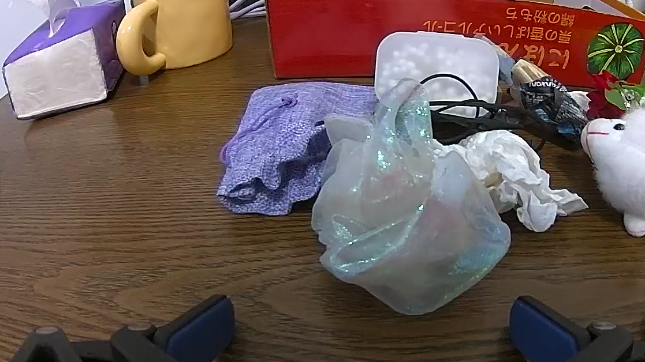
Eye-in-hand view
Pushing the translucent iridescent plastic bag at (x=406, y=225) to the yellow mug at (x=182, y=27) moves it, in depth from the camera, farther
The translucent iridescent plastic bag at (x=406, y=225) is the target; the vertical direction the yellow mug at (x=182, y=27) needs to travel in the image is down.
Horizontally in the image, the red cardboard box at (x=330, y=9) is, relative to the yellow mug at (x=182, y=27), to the right.
